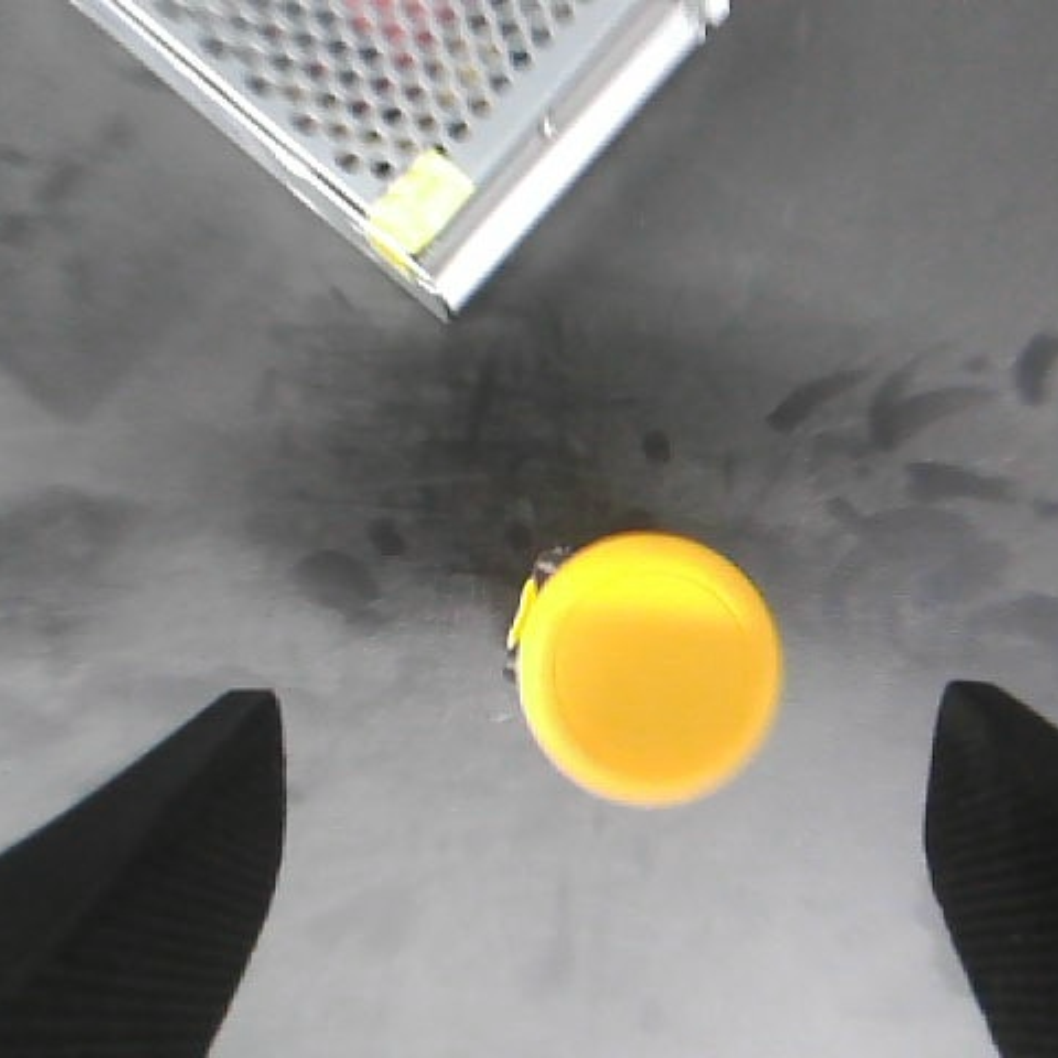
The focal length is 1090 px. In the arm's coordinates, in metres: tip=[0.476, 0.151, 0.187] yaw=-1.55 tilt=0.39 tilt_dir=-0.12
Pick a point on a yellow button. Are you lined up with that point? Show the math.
Yellow button: pixel (651, 651)
Going straight down, the gripper lands at: (590, 707)
Error right in the image ≈ 0.008 m
Error up in the image ≈ 0.009 m
Image right, in the arm's axes = (cos(yaw), sin(yaw)) = (cos(-1.55), sin(-1.55)) = (0.021, -1.000)
Image up, in the arm's axes = (-sin(yaw), cos(yaw)) = (1.000, 0.021)
Move = error right × image right + error up × image up = 0.008 × (0.021, -1.000) + 0.009 × (1.000, 0.021) = (0.009, -0.008) m
New position = tip + move = (0.476, 0.151) + (0.009, -0.008) = (0.485, 0.143) m
Length of the move = √(0.009² + (-0.008)²) = 0.012 m
Lined up (within 0.02 m)? 0.012 < 0.02, so yes
